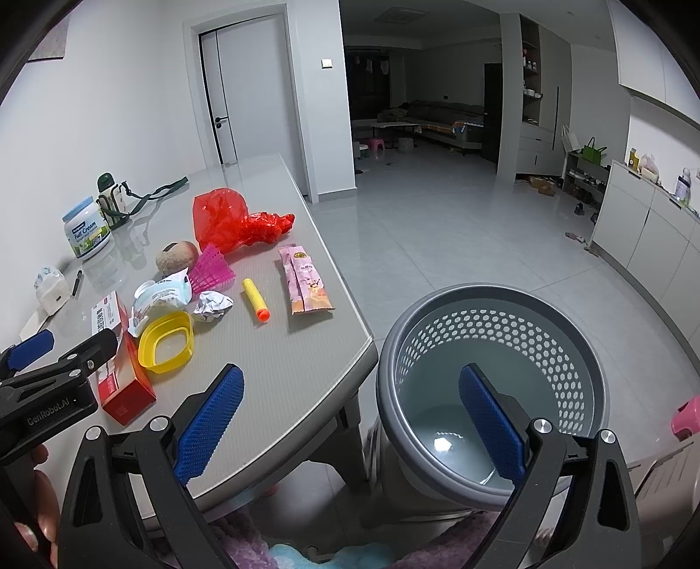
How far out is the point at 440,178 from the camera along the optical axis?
2.71 metres

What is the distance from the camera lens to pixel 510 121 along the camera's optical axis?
229.0 centimetres

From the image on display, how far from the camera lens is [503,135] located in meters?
2.50

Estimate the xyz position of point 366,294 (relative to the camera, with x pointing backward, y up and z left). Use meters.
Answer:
(-1.390, 0.023, -0.081)

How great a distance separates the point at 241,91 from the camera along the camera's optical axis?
5.638 feet

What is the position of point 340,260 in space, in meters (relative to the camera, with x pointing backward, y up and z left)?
(-1.634, 0.235, 0.067)

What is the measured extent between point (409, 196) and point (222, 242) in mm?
2295

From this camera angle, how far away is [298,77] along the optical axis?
1.58 meters

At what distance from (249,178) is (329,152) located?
1.69 metres

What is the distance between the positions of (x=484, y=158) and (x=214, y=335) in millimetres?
4632

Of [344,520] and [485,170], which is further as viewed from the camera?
[485,170]

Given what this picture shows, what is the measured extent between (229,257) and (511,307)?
1.318 feet

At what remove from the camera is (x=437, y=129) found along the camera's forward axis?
3.78 metres

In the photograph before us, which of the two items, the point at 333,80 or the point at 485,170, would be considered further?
the point at 485,170

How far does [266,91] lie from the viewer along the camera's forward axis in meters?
1.77

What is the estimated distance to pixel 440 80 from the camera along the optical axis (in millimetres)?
4062

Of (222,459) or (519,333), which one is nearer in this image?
(222,459)

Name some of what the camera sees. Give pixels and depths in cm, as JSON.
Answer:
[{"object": "table", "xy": [284, 349], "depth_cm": 23.7}]
